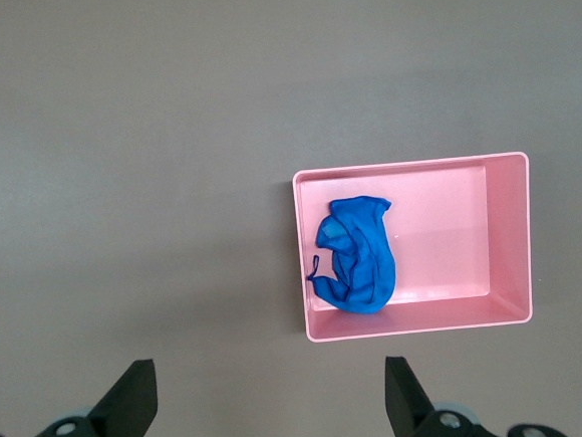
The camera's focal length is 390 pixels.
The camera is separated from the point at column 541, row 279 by 636 mm.
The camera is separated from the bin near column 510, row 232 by 574 mm.
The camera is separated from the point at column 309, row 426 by 668 mm.
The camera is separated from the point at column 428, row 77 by 607 mm.
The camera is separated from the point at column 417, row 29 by 600 mm.
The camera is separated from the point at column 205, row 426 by 671 mm.
